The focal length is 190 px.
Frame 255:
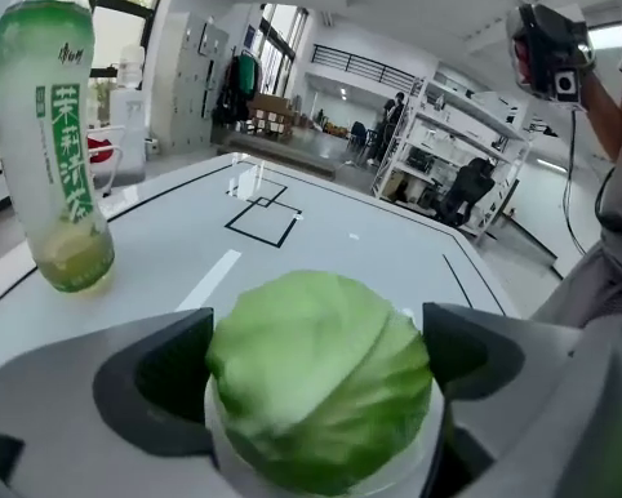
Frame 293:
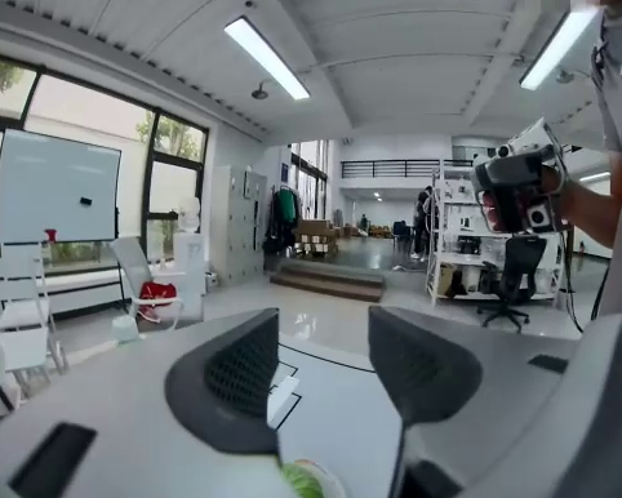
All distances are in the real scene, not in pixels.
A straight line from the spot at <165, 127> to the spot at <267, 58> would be 6.4 ft long.
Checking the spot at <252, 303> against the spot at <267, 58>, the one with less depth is the spot at <267, 58>.
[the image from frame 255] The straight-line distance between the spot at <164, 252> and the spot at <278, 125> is 12.2 ft.
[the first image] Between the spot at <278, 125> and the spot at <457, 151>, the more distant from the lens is the spot at <278, 125>.
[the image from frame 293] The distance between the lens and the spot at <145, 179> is 6.7 ft.
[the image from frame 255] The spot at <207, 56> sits 5.3 ft from the camera.
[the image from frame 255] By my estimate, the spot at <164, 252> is 0.6 ft from the camera.
